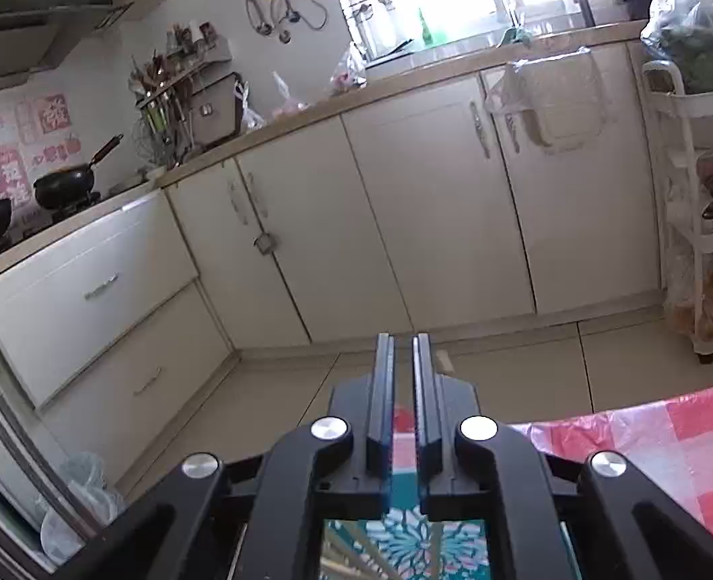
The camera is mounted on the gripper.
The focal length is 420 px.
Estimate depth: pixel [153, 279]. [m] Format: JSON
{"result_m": 1.24}
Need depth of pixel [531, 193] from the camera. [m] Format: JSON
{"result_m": 0.92}
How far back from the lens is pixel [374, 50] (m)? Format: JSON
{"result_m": 1.42}
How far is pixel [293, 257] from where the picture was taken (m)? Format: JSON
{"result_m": 1.26}
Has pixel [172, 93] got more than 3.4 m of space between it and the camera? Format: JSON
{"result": false}
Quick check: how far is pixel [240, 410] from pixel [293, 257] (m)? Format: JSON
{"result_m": 0.55}
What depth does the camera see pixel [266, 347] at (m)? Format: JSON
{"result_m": 1.51}
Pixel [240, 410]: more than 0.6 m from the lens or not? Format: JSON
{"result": true}
